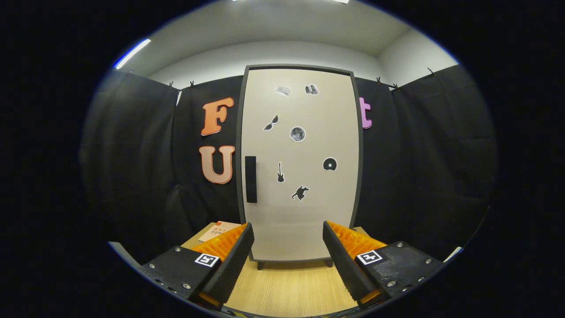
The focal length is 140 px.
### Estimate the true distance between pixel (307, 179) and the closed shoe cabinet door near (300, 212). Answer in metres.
0.111

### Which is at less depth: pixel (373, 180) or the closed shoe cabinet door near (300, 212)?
closed shoe cabinet door near (300, 212)

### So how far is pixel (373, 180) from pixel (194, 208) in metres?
1.288

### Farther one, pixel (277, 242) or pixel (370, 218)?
pixel (370, 218)

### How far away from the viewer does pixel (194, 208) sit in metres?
0.871

